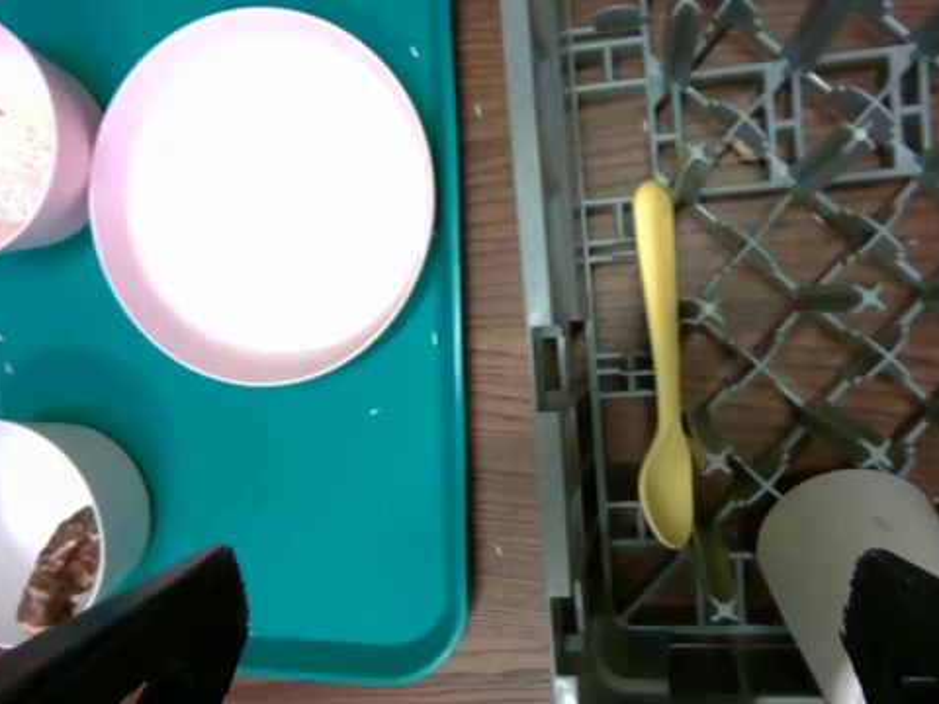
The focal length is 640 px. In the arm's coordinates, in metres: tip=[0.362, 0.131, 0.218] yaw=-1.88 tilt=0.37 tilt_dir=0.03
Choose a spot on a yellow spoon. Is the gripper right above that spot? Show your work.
Yellow spoon: pixel (664, 485)
Going straight down, the gripper lands at: (603, 389)
Error right in the image ~ 0.028 m
Error up in the image ~ -0.037 m
Image right, in the arm's axes = (cos(yaw), sin(yaw)) = (cos(-1.88), sin(-1.88)) = (-0.304, -0.953)
Image up, in the arm's axes = (-sin(yaw), cos(yaw)) = (0.953, -0.304)
Move = error right * image right + error up * image up = 0.028 * (-0.304, -0.953) + (-0.037) * (0.953, -0.304) = (-0.044, -0.015) m
New position = tip + move = (0.362, 0.131) + (-0.044, -0.015) = (0.318, 0.116) m
Length of the move = sqrt((-0.044)**2 + (-0.015)**2) = 0.046 m
Lined up (within 0.02 m)? 0.046 >= 0.02, so no
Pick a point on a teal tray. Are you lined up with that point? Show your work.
Teal tray: pixel (308, 472)
Going straight down, the gripper lands at: (603, 389)
Error right in the image ~ -0.159 m
Error up in the image ~ -0.051 m
Image right, in the arm's axes = (cos(yaw), sin(yaw)) = (cos(-1.88), sin(-1.88)) = (-0.304, -0.953)
Image up, in the arm's axes = (-sin(yaw), cos(yaw)) = (0.953, -0.304)
Move = error right * image right + error up * image up = -0.159 * (-0.304, -0.953) + (-0.051) * (0.953, -0.304) = (0.000, 0.167) m
New position = tip + move = (0.362, 0.131) + (0.000, 0.167) = (0.362, 0.298) m
Length of the move = sqrt(0.000**2 + 0.167**2) = 0.167 m
Lined up (within 0.02 m)? 0.167 >= 0.02, so no
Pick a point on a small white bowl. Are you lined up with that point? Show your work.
Small white bowl: pixel (16, 476)
Going straight down, the gripper lands at: (603, 389)
Error right in the image ~ -0.326 m
Error up in the image ~ -0.056 m
Image right, in the arm's axes = (cos(yaw), sin(yaw)) = (cos(-1.88), sin(-1.88)) = (-0.304, -0.953)
Image up, in the arm's axes = (-sin(yaw), cos(yaw)) = (0.953, -0.304)
Move = error right * image right + error up * image up = -0.326 * (-0.304, -0.953) + (-0.056) * (0.953, -0.304) = (0.046, 0.328) m
New position = tip + move = (0.362, 0.131) + (0.046, 0.328) = (0.408, 0.459) m
Length of the move = sqrt(0.046**2 + 0.328**2) = 0.331 m
Lined up (within 0.02 m)? 0.331 >= 0.02, so no
